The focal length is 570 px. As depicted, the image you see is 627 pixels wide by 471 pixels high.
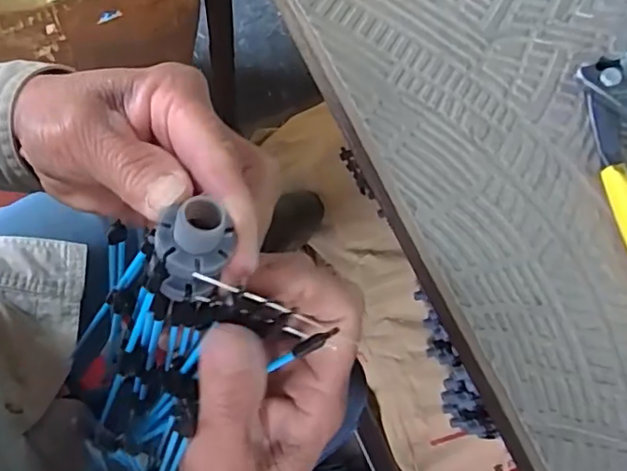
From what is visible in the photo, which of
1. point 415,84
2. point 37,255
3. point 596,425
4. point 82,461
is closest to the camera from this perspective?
point 596,425

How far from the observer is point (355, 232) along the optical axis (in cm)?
90.4

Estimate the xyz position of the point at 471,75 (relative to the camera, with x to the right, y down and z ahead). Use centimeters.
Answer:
(8.9, -9.3, 34.7)

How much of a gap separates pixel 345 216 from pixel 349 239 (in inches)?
1.40

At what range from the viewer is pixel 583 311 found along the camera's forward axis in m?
0.318

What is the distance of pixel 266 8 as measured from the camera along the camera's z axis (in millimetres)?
1197

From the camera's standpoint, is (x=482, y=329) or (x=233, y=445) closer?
(x=233, y=445)

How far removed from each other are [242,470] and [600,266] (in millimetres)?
225

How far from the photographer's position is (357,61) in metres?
0.339

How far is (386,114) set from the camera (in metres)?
0.333

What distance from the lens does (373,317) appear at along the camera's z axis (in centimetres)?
89.5

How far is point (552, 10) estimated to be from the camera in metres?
0.363

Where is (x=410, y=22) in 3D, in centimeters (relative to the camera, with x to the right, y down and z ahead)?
(5.5, -12.5, 34.9)

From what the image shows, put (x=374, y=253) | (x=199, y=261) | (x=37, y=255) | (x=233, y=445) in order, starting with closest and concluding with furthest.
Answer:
(x=199, y=261) < (x=233, y=445) < (x=37, y=255) < (x=374, y=253)

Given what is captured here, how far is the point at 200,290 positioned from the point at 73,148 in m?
0.068

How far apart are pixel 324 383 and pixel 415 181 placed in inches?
6.13

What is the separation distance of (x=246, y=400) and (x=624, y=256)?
237mm

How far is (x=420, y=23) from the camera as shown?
35.1 cm

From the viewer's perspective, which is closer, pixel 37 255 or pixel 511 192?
pixel 511 192

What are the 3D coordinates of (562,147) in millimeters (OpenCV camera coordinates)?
(136, -49, 343)

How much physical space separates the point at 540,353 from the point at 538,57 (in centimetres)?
16.9

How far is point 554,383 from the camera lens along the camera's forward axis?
310 mm

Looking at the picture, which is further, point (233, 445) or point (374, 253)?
point (374, 253)
